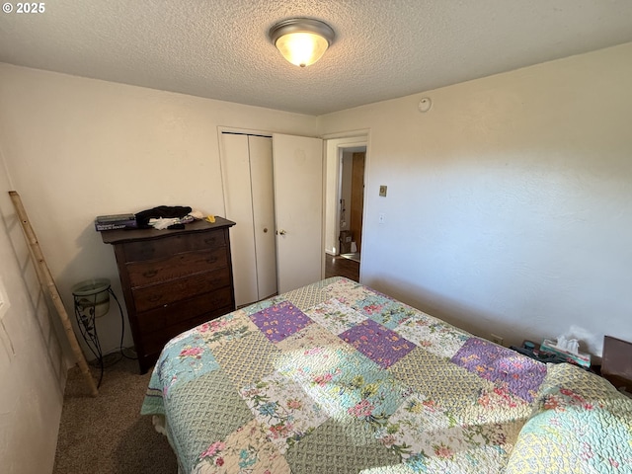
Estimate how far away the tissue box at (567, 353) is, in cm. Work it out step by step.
Endpoints: (540, 345), (590, 364)
True size: about 34.0 cm
Size in pixels = sqrt((590 - 540)^2 + (364 - 345)^2) = 53 px
Focal length: about 250 px
Distance from the camera = focal length * true size / size in pixels = 250 * 34.0 / 53 = 160.4 cm
